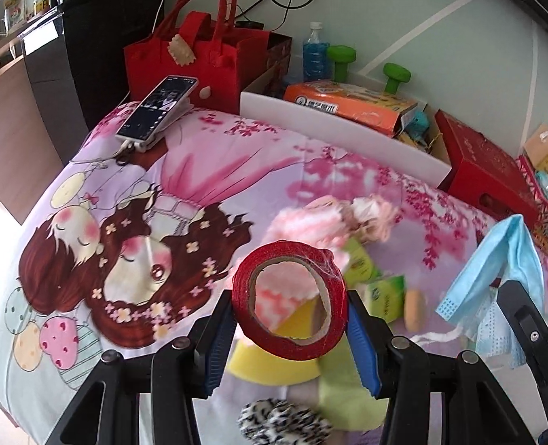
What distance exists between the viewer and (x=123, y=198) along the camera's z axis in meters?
0.276

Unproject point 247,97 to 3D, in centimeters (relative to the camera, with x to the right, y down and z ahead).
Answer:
(-4.9, -22.6, 40.7)

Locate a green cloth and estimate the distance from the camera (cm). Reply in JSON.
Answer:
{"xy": [350, 399], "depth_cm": 17.1}

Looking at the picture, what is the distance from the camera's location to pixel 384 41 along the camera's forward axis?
1.524 feet

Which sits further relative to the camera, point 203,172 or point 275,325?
point 203,172

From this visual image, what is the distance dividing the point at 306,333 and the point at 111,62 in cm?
64.7

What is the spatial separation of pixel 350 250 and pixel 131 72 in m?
0.564

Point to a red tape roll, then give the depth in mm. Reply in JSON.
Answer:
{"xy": [288, 296], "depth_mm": 182}

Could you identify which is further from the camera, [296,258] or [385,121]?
[385,121]

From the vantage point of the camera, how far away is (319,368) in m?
0.179

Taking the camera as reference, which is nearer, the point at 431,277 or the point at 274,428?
the point at 274,428

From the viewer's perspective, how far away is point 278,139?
384 mm

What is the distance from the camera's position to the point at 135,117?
342 millimetres

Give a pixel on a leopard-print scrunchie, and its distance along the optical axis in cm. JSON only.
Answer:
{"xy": [283, 433], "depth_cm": 13.5}

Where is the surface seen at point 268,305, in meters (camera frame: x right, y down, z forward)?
(-0.004, 0.060, 0.174)

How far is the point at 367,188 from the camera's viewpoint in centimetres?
34.5

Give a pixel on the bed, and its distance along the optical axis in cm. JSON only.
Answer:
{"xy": [135, 205], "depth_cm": 27.6}

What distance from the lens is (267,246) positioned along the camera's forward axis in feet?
0.378

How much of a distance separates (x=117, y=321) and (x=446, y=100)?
0.837 meters

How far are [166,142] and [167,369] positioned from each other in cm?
36.7

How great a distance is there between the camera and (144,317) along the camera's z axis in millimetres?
210

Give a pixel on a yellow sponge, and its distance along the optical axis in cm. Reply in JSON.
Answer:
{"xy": [264, 363], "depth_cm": 17.4}
